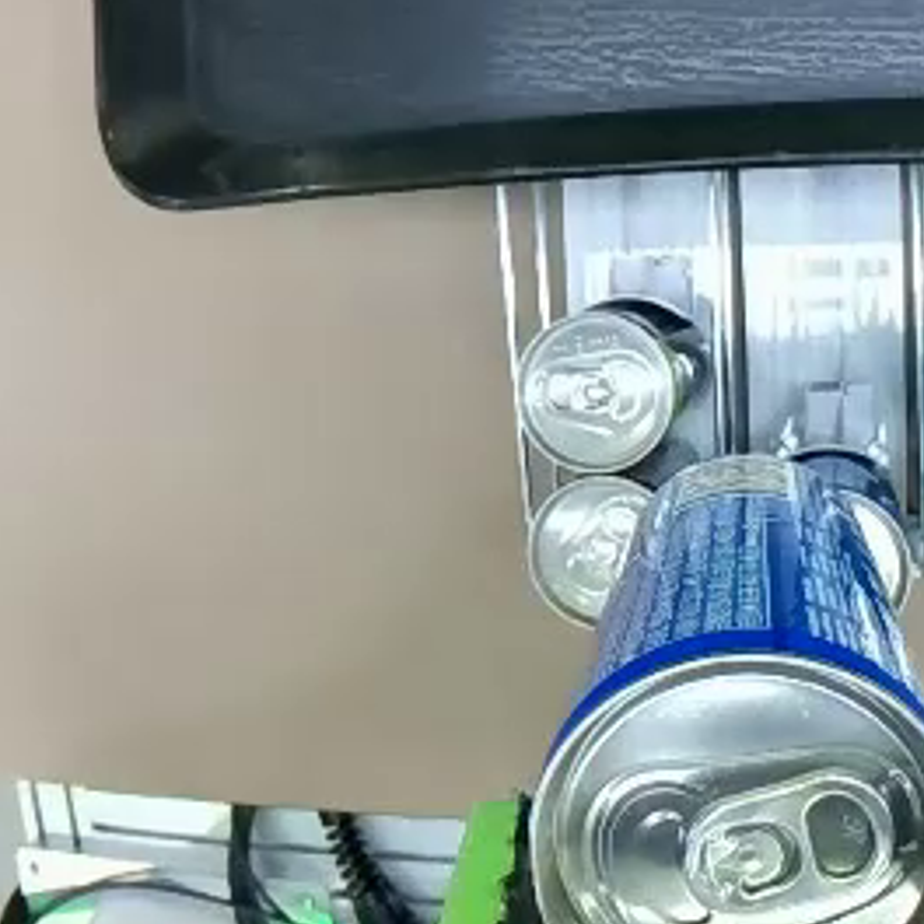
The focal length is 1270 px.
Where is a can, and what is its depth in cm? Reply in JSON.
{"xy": [603, 379], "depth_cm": 39.9}
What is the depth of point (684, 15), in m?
0.330
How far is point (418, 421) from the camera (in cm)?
54.1
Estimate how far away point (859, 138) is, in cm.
32.6
